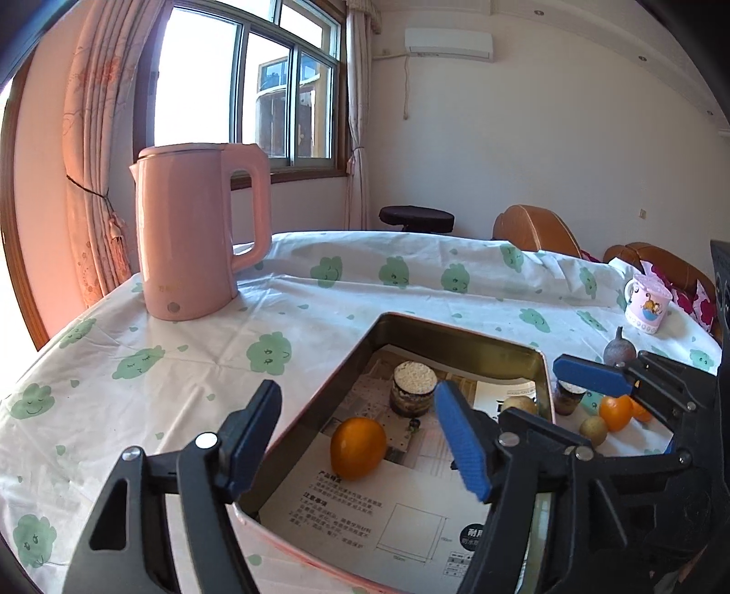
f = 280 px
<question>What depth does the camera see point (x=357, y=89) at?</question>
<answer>171.8 centimetres.</answer>
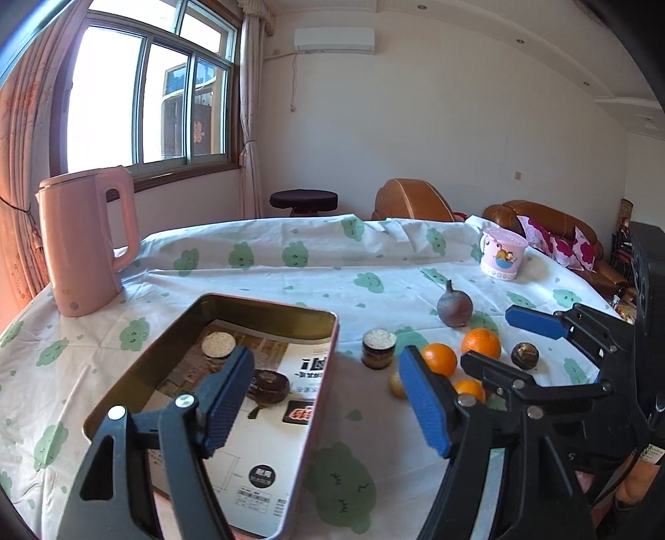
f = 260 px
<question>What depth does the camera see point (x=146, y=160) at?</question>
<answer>111.0 centimetres.</answer>
